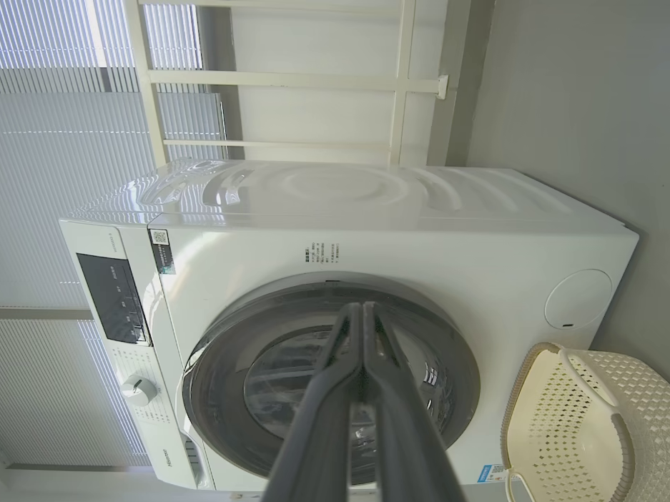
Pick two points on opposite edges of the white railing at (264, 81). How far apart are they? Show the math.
Actual size ≈ 83.8 cm
Edges: (139, 83), (447, 80)
Apparent size = √((447 − 139)² + (83 − 80)²) = 308 px
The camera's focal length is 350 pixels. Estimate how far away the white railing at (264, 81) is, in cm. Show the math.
Depth = focal length × actual size / apparent size = 350 × 83.8 / 308 = 95.2 cm
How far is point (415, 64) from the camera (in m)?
1.054
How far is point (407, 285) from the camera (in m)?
0.469
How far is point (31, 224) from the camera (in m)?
1.189
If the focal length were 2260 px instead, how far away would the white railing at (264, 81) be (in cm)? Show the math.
Depth = focal length × actual size / apparent size = 2260 × 83.8 / 308 = 614.9 cm
